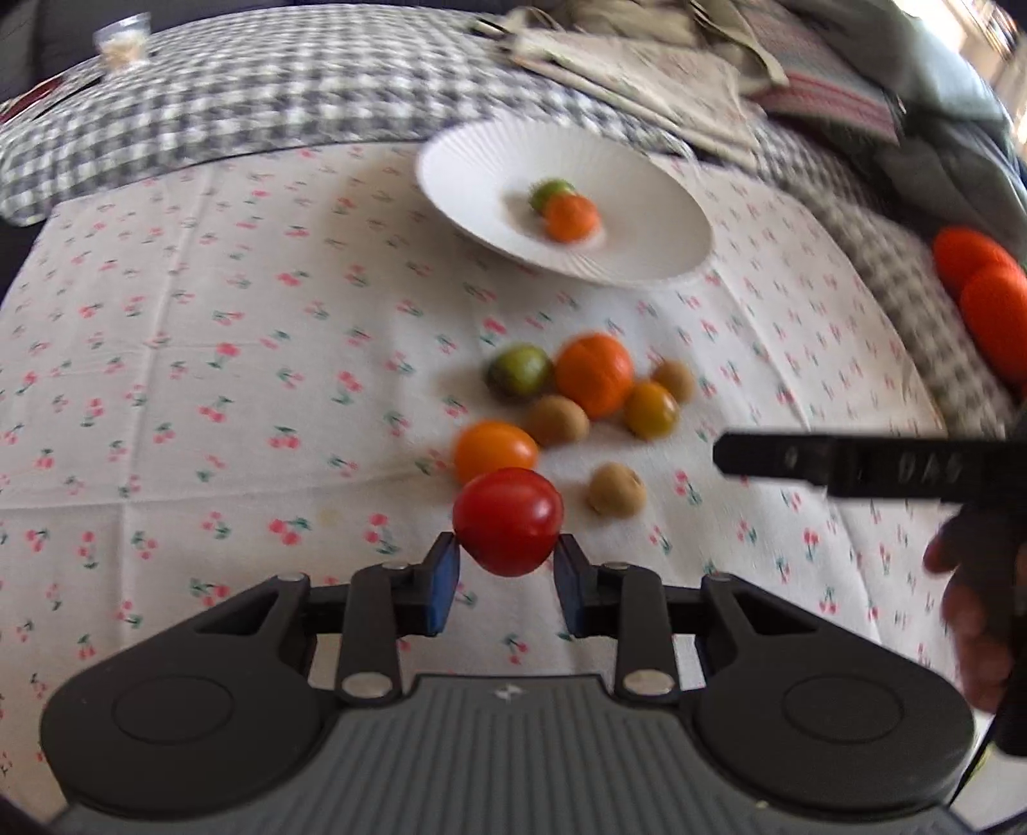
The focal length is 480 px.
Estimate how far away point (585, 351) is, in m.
0.234
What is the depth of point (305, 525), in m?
0.195
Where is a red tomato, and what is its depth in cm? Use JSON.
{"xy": [509, 520], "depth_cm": 13.9}
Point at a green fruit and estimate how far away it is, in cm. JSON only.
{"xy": [551, 191], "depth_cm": 31.5}
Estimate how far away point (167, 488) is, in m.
0.186
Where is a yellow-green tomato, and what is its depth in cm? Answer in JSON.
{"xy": [649, 408], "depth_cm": 23.7}
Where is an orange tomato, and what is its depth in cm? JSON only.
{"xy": [495, 450], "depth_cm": 20.3}
